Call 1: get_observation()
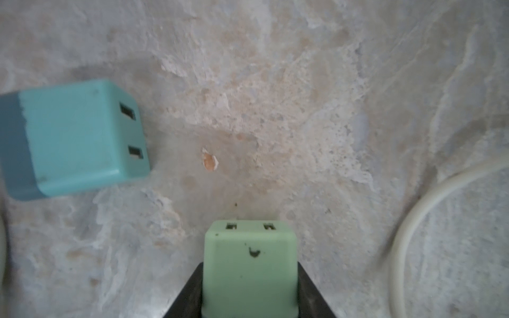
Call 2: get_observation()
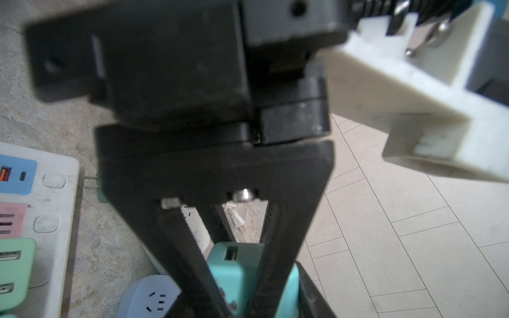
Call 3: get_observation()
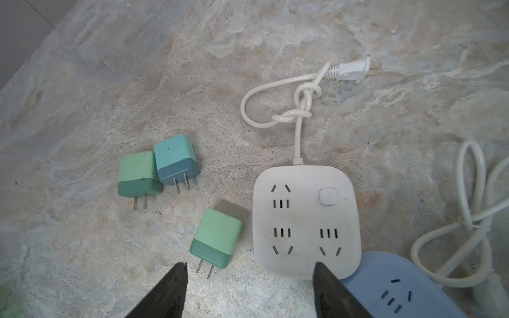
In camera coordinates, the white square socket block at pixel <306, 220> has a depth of 0.17 m.
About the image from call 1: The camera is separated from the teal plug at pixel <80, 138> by 0.07 m.
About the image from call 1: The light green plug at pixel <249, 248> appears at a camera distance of 0.07 m.
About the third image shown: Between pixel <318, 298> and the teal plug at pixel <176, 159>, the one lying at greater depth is the teal plug at pixel <176, 159>.
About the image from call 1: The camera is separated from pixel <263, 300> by 0.07 m.
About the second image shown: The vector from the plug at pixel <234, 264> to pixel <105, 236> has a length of 0.23 m.
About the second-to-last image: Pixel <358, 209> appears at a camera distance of 0.57 m.
